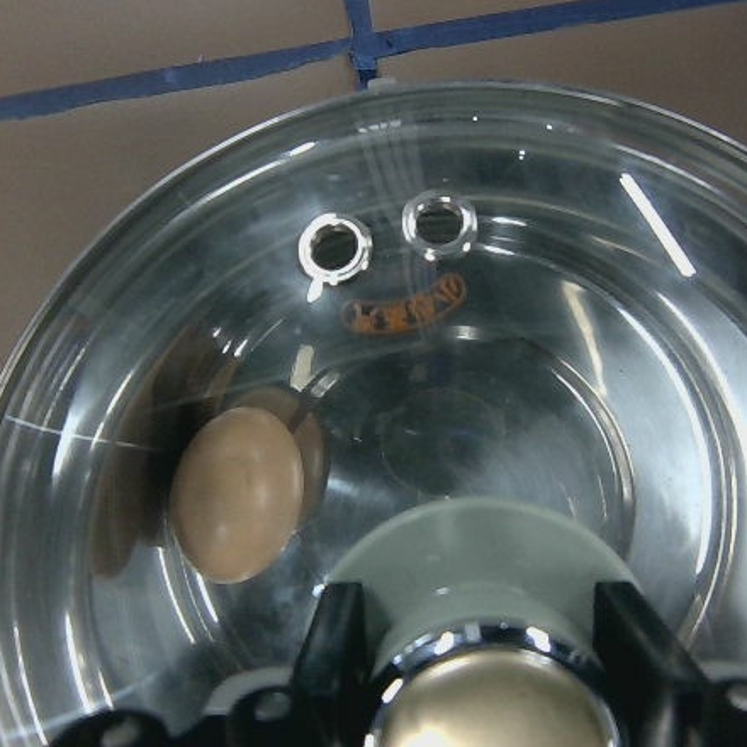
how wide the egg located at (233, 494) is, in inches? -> roughly 1.6 inches
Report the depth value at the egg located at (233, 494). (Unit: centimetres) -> roughly 24.7 centimetres
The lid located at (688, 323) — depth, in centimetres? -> roughly 23.7 centimetres
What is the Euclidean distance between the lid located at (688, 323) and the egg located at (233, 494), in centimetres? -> roughly 15.0 centimetres
